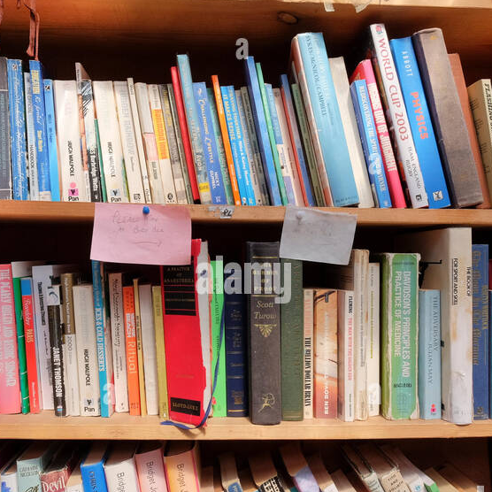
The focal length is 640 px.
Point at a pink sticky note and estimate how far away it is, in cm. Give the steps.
Location: (141, 234)
Edge pixels: (92, 231), (190, 237)
Apparent size = √((190 − 92)² + (237 − 231)²) = 98 px
Actual size ≈ 12.2 cm
Depth = focal length × actual size / apparent size = 640 × 12.2 / 98 = 79.7 cm
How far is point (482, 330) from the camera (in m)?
0.82
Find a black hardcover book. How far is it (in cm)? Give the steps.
Location: (263, 334)
Edge pixels: (261, 242), (265, 422)
Apparent size = √((265 − 261)² + (422 − 242)²) = 180 px
Actual size ≈ 22.7 cm
Depth = focal length × actual size / apparent size = 640 × 22.7 / 180 = 80.7 cm
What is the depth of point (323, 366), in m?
0.84
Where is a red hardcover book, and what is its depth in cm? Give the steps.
Location: (182, 341)
Edge pixels: (187, 423), (192, 242)
Apparent size = √((192 − 187)² + (423 − 242)²) = 181 px
Actual size ≈ 23.2 cm
Depth = focal length × actual size / apparent size = 640 × 23.2 / 181 = 82.0 cm
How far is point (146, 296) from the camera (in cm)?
83.4
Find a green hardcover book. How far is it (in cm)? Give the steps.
Location: (399, 334)
Edge pixels: (397, 418), (399, 254)
Apparent size = √((399 − 397)² + (418 − 254)²) = 164 px
Actual size ≈ 21.6 cm
Depth = focal length × actual size / apparent size = 640 × 21.6 / 164 = 84.3 cm
